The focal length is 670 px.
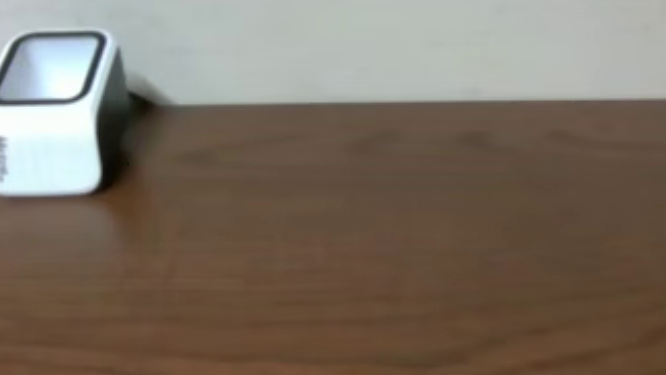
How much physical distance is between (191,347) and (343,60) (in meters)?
0.322

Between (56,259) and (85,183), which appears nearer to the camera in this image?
(56,259)

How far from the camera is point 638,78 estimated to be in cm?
58.3

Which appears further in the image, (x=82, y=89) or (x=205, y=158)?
(x=205, y=158)

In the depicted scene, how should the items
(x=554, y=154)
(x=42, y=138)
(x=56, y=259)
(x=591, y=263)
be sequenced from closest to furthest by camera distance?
(x=591, y=263) → (x=56, y=259) → (x=42, y=138) → (x=554, y=154)

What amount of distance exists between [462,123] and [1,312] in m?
0.369

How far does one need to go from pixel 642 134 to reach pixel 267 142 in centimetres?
30.7

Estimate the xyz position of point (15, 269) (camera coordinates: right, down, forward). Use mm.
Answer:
(-191, 50, 410)

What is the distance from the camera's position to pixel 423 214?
1.455ft

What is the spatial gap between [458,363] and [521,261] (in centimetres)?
9.8

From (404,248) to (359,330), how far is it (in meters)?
0.079

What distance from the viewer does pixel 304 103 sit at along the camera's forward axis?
61.1 cm

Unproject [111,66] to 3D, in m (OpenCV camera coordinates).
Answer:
(-0.162, -0.089, 0.502)

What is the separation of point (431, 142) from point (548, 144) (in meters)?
0.094

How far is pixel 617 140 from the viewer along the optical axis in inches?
20.65

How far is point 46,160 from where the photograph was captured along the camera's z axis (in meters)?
0.466

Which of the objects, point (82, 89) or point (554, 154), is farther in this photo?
point (554, 154)

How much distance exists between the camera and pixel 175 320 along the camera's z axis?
36.4 centimetres

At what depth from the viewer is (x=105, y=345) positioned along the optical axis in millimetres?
349

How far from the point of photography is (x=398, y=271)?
0.391 meters

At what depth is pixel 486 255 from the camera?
0.401m

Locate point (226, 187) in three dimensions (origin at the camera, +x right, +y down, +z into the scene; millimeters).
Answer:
(-76, 0, 488)

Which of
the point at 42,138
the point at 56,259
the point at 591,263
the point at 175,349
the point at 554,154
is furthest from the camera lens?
the point at 554,154
